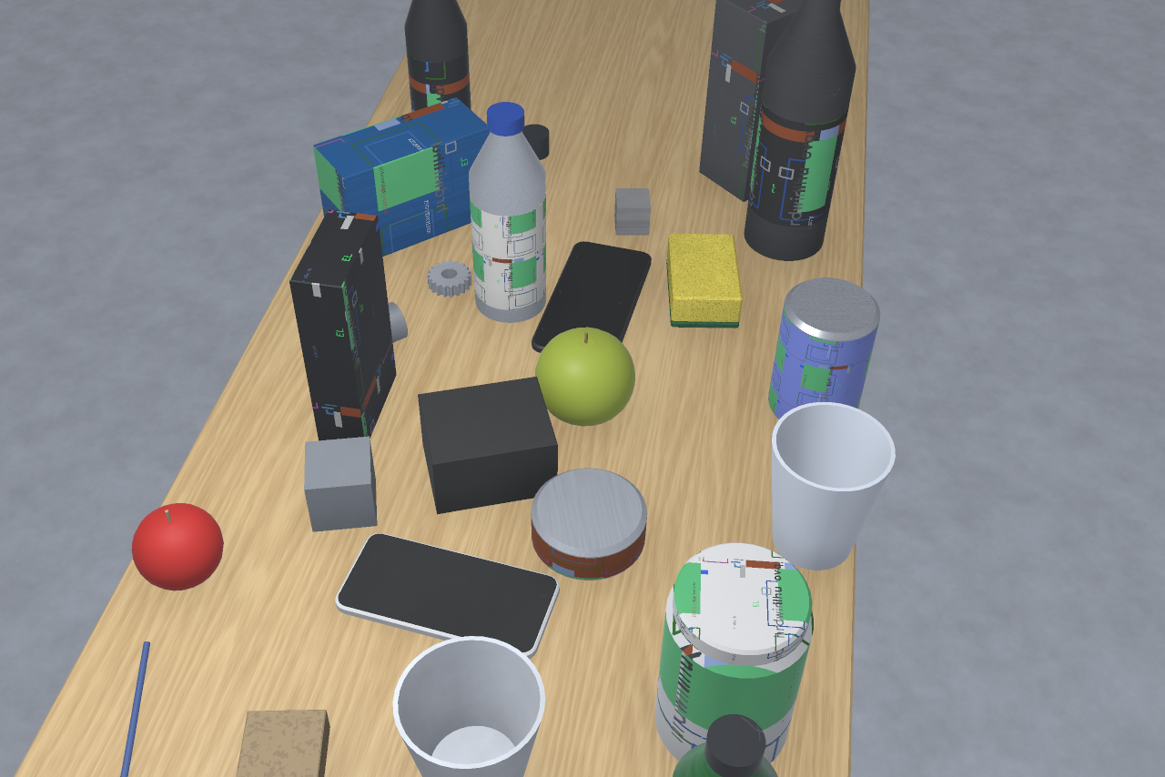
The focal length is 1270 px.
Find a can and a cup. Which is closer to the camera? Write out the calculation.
Can: at (588, 524), depth: about 91.5 cm
Cup: at (470, 709), depth: about 82.2 cm
Compare the depths: 82.2 < 91.5
Closer: cup
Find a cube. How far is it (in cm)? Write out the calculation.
Position in the image: (633, 211)
Edge pixels: (632, 188), (632, 235)
Apparent size = 235 - 188 = 47 px
Actual size: about 4.4 cm
Distance from the camera = focal length * actual size / apparent size = 1270 * 4.4 / 47 = 118.9 cm
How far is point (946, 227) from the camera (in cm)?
243.6
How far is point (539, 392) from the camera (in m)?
0.979
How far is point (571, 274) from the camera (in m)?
1.161
